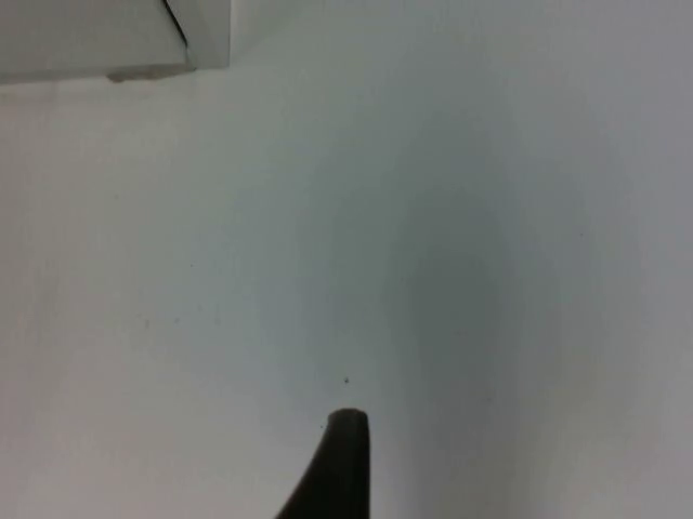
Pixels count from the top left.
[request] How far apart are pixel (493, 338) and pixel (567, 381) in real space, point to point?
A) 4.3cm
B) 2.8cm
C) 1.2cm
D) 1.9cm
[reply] A) 4.3cm
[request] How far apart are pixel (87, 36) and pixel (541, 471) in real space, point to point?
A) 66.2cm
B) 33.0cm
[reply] B) 33.0cm
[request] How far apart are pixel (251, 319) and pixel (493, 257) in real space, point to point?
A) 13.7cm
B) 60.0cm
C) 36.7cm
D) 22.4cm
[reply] A) 13.7cm
